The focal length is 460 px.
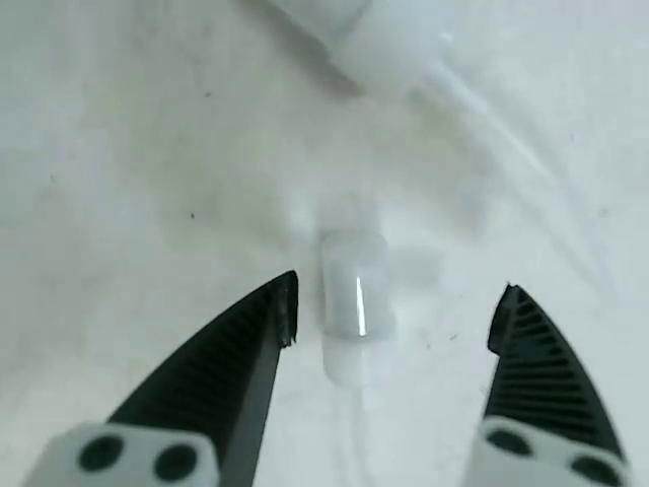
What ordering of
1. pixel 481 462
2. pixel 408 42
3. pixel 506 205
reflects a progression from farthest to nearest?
pixel 506 205 → pixel 408 42 → pixel 481 462

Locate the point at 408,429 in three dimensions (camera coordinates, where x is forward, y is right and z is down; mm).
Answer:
(166, 27, 67)

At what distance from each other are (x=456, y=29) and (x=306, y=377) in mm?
115

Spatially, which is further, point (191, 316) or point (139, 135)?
point (191, 316)

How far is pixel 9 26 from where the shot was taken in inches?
4.33

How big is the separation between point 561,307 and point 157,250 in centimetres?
13.1

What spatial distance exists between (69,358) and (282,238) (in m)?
0.080

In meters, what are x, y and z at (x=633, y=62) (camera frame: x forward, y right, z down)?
(0.125, 0.082, -0.050)

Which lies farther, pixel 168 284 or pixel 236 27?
pixel 168 284

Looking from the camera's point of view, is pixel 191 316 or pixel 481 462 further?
pixel 191 316

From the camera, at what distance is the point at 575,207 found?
0.140 metres

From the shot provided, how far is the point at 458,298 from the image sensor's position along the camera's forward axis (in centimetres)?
15.0

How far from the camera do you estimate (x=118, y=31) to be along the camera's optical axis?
114mm

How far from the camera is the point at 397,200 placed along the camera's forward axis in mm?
135

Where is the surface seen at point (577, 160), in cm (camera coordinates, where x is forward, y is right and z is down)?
(13.5, 7.2, -2.4)

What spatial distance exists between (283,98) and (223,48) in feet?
0.063

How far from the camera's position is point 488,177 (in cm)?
13.5

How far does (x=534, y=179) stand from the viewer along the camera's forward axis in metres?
0.136

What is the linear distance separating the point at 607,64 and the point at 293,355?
0.416ft

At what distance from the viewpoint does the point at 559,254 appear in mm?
146

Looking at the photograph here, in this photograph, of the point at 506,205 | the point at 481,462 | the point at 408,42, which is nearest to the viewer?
the point at 481,462

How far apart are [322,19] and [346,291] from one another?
0.077 m

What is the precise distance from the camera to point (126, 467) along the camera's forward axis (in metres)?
0.070
